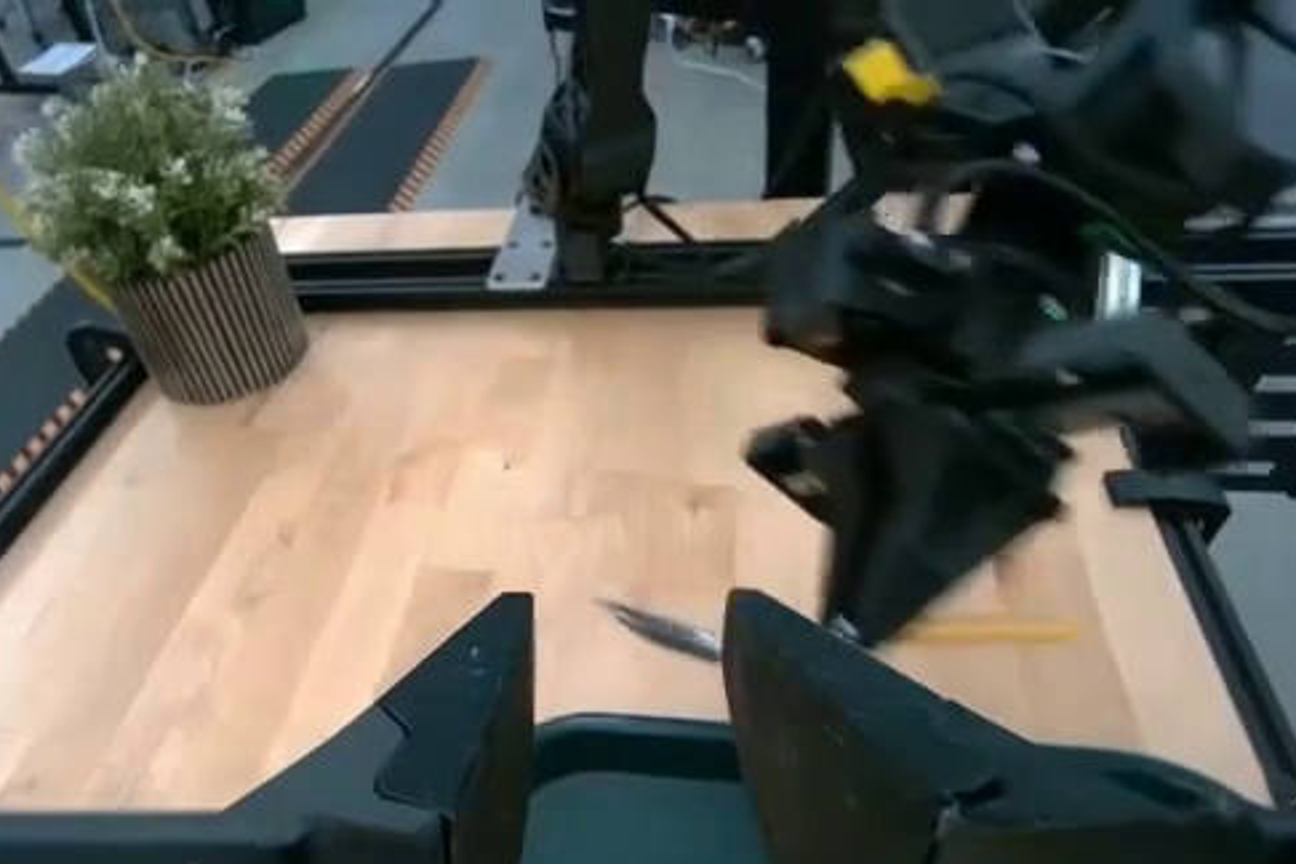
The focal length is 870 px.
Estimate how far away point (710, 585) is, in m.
0.490
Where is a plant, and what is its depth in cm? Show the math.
Location: (156, 188)
Endpoints: (28, 221), (249, 121)
Apparent span = √((249 − 28)² + (221 − 121)²) = 243 px
Actual span ≈ 16.4 cm
Depth = focal length × actual span ÷ apparent span = 870 × 16.4 ÷ 243 = 58.7 cm
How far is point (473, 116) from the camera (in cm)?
312.1
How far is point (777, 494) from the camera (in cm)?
53.3
